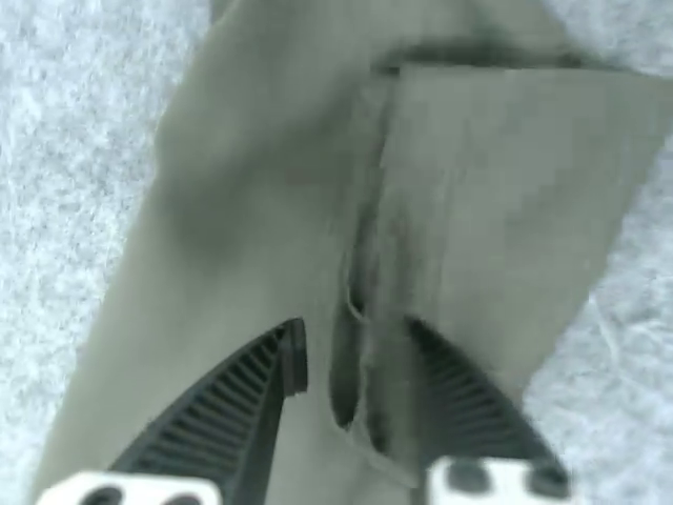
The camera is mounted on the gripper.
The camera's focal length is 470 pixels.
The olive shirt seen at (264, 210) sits 6.0 inches from the camera.
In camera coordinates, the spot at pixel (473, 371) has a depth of 4.3 inches.
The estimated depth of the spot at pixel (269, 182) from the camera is 5.9 inches.
